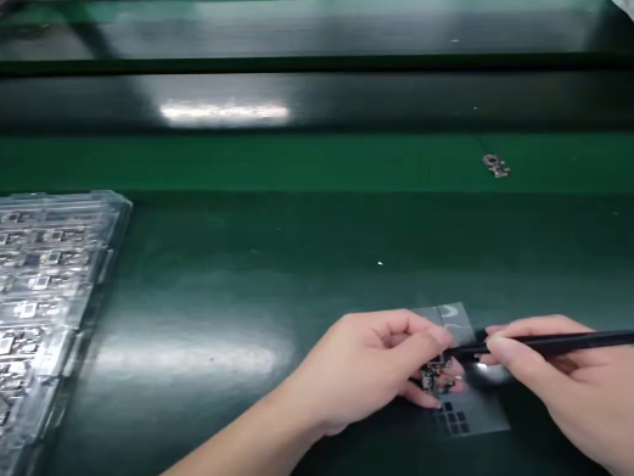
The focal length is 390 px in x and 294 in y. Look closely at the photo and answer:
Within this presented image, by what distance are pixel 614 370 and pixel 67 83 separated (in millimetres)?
837

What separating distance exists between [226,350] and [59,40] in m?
1.077

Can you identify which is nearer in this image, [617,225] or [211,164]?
[617,225]

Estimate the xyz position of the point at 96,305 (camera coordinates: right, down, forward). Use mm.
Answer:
(-203, 80, 392)

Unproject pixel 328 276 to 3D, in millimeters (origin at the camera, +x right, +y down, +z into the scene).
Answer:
(12, 46, 369)

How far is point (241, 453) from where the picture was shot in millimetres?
241

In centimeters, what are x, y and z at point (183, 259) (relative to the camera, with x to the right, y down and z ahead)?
(-13.0, 2.6, 40.4)

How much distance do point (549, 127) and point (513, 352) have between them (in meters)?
0.403

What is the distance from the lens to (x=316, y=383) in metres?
0.248

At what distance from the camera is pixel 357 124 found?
0.487m

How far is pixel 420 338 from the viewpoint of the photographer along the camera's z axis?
26.6 cm

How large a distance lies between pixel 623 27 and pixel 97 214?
89.6cm

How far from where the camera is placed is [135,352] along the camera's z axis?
0.360 meters

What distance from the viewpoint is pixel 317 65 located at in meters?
0.701

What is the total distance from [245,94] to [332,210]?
1.009ft

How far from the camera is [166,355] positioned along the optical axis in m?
0.353

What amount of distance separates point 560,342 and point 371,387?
0.120 metres

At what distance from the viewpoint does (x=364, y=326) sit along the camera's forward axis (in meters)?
0.276

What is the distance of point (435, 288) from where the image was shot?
0.353 meters
